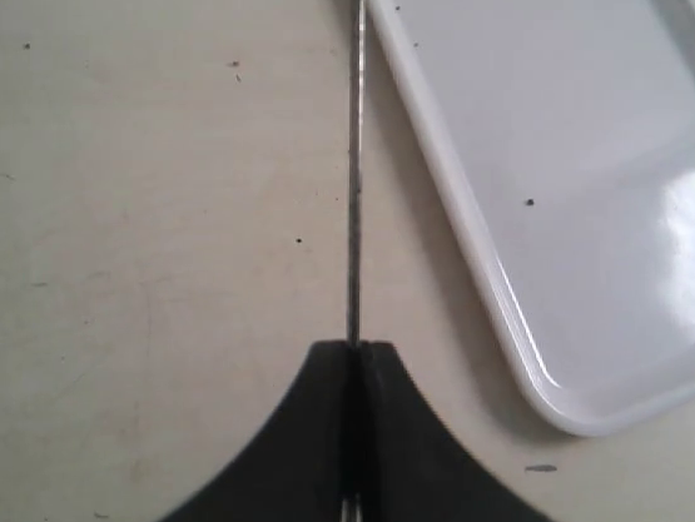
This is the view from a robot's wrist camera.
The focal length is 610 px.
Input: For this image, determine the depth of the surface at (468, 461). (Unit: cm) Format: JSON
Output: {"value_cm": 7.9}
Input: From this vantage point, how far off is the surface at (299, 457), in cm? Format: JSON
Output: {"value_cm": 7.8}
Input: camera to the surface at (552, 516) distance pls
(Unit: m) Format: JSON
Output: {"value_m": 0.248}
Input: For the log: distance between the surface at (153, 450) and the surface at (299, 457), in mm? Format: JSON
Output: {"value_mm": 164}
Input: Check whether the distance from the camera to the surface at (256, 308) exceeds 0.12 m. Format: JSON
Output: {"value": true}
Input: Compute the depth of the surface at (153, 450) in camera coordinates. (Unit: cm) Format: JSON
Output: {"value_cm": 22.4}
